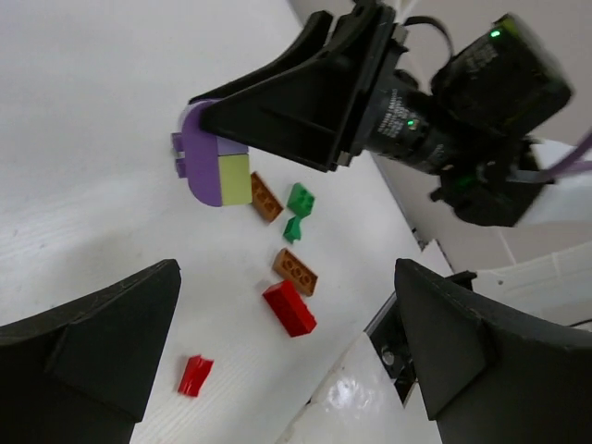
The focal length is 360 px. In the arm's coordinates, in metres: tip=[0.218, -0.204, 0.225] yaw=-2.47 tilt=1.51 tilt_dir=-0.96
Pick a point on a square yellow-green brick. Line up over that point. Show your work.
Square yellow-green brick: pixel (235, 175)
Going straight down, the gripper lands at: (106, 362)
Error right in the image ≈ -0.004 m
Error up in the image ≈ 0.076 m
Image right, in the arm's axes = (cos(yaw), sin(yaw)) = (cos(-2.47), sin(-2.47)) = (-0.783, -0.622)
Image up, in the arm's axes = (-sin(yaw), cos(yaw)) = (0.622, -0.783)
Move = error right · image right + error up · image up = -0.004 · (-0.783, -0.622) + 0.076 · (0.622, -0.783) = (0.050, -0.057) m
New position = tip + move = (0.218, -0.204) + (0.050, -0.057) = (0.268, -0.261) m
Distance to move = √(0.050² + (-0.057)²) = 0.076 m
Lined up already (within 0.02 m)? 0.076 ≥ 0.02, so no
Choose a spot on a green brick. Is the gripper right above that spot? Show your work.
Green brick: pixel (301, 203)
Going straight down, the gripper lands at: (106, 362)
Error right in the image ≈ 0.190 m
Error up in the image ≈ 0.242 m
Image right, in the arm's axes = (cos(yaw), sin(yaw)) = (cos(-2.47), sin(-2.47)) = (-0.783, -0.622)
Image up, in the arm's axes = (-sin(yaw), cos(yaw)) = (0.622, -0.783)
Move = error right · image right + error up · image up = 0.190 · (-0.783, -0.622) + 0.242 · (0.622, -0.783) = (0.002, -0.308) m
New position = tip + move = (0.218, -0.204) + (0.002, -0.308) = (0.220, -0.512) m
Distance to move = √(0.002² + (-0.308)²) = 0.308 m
Lined up (within 0.02 m)? 0.308 ≥ 0.02, so no
